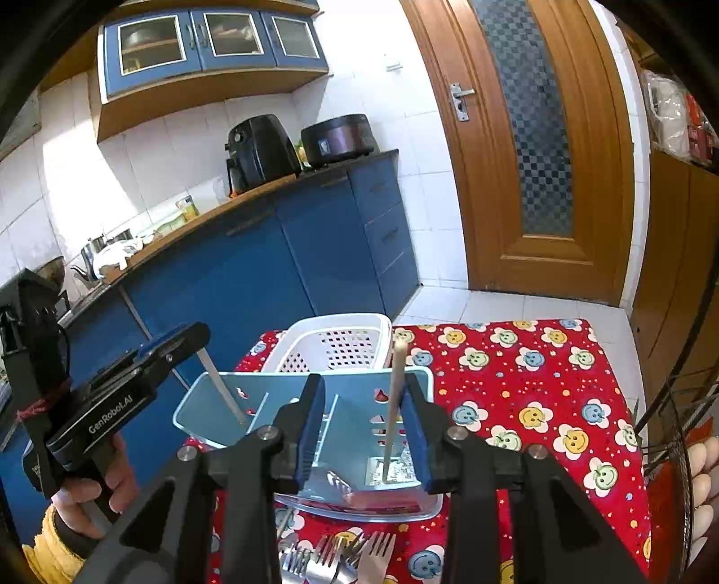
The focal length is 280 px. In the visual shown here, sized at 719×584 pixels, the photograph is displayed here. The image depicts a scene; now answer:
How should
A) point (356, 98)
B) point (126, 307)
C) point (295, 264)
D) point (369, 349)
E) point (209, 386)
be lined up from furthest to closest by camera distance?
1. point (356, 98)
2. point (295, 264)
3. point (126, 307)
4. point (369, 349)
5. point (209, 386)

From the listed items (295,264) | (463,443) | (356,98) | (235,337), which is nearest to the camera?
(463,443)

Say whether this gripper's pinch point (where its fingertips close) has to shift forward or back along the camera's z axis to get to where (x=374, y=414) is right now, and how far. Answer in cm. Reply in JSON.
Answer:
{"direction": "forward", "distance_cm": 6.2}

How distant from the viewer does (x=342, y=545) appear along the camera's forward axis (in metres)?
0.182

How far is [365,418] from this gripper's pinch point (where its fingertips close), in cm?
8.0

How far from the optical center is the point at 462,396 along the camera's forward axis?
29.0 centimetres

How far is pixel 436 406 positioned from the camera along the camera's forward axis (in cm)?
9.7

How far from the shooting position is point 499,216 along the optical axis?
1.098 m

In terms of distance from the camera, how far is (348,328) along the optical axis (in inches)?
13.27

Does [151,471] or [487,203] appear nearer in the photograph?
[151,471]

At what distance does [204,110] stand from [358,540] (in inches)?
58.58

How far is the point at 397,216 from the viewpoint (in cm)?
130.5

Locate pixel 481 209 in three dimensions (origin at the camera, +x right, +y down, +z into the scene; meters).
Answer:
(0.565, -0.477, 1.126)

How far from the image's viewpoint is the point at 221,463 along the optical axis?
6.4 cm

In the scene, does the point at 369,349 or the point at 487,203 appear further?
the point at 487,203

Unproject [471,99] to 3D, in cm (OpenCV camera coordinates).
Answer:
(46.5, -89.2, 82.7)

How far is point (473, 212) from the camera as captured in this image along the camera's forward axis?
3.792ft

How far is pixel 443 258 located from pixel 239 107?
1.352 m

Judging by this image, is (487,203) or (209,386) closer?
(209,386)

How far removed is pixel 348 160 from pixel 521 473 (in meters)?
1.187

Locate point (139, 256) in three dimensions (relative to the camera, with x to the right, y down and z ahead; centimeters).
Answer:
(-45.1, -11.4, 42.1)

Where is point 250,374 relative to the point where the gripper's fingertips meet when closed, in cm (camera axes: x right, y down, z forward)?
(-8.6, 1.2, 7.1)

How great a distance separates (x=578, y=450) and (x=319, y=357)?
1.093 ft

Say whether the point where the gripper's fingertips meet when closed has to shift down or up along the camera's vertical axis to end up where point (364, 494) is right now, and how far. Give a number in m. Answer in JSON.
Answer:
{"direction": "down", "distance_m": 0.077}

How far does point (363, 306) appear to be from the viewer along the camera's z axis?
3.802 feet

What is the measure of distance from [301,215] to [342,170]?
0.280m

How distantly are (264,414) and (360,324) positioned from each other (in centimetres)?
16.9
